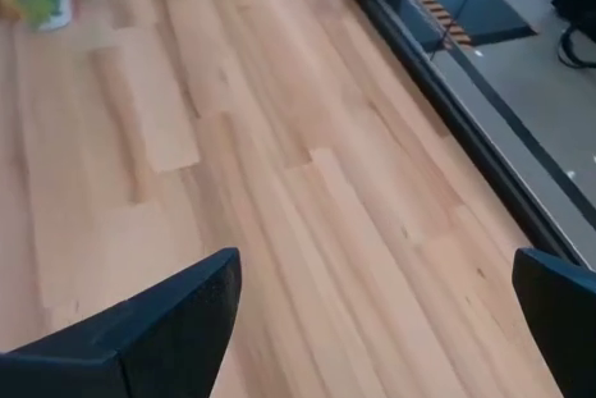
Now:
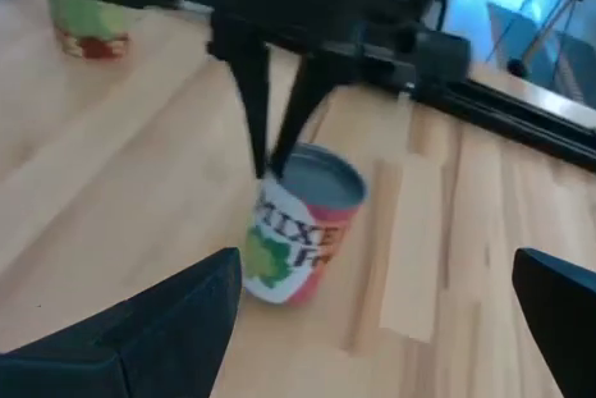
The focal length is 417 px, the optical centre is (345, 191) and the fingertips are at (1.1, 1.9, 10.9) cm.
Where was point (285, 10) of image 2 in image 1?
out of view
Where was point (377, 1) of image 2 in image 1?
out of view
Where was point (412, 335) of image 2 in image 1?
[183, 165]
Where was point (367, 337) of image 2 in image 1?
[149, 185]
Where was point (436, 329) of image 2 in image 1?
[201, 149]
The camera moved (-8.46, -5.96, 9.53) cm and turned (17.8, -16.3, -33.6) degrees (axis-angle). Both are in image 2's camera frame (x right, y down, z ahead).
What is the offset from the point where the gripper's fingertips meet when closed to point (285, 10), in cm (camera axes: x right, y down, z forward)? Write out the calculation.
In image 1: out of view, so can't triangulate
Depth ≈ 15.5 cm
Right of the camera = (x - centre x) · depth / focal length = (285 - 345) · 15.5 / 417 = -2.2 cm
Down from the camera = (y - centre y) · depth / focal length = (10 - 191) · 15.5 / 417 = -6.7 cm
Offset = (right, down, depth) - fingertips = (-2.2, -6.7, 15.5) - (1.1, 1.9, 10.9) = (-3.3, -8.6, 4.6) cm
Between the fingers? no
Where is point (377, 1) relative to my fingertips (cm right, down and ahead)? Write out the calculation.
In image 1: out of view, so can't triangulate
Depth ≈ 15.0 cm
Right of the camera = (x - centre x) · depth / focal length = (377 - 345) · 15.0 / 417 = 1.2 cm
Down from the camera = (y - centre y) · depth / focal length = (1 - 191) · 15.0 / 417 = -6.8 cm
Offset = (right, down, depth) - fingertips = (1.2, -6.8, 15.0) - (1.1, 1.9, 10.9) = (0.1, -8.7, 4.1) cm
Between the fingers? no
